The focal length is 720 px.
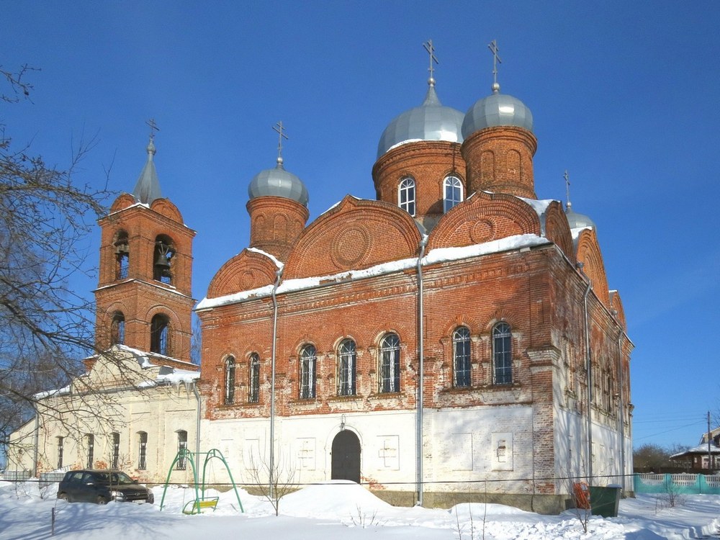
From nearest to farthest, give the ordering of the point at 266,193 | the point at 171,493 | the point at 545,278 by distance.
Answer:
the point at 545,278 → the point at 171,493 → the point at 266,193

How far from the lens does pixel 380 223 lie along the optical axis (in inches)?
688

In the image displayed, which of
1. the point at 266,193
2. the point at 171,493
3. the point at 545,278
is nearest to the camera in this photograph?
the point at 545,278

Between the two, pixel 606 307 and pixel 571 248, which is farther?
pixel 606 307

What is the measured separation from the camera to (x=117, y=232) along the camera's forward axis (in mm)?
24750

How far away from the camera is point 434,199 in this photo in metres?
20.2

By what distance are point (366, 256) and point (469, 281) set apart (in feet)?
9.71

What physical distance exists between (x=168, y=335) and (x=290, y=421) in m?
9.05

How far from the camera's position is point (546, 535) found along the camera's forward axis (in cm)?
1052

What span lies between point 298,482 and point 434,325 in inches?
199

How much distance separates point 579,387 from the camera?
16000 mm

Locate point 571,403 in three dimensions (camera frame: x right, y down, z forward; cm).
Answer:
(446, 282, 1520)

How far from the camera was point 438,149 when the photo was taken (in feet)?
67.4

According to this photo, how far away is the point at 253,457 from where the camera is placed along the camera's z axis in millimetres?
17938

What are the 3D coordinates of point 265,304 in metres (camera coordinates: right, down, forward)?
(-2.48, 0.89, 18.84)

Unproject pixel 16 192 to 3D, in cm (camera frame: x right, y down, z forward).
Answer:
(-249, -56, 521)

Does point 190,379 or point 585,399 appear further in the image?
point 190,379

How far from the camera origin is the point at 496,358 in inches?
589

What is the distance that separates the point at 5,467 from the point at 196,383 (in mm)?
12338

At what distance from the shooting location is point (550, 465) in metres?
13.7

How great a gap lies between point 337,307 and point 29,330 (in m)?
12.0

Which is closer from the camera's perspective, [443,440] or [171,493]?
[443,440]

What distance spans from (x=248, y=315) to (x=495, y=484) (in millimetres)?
8089
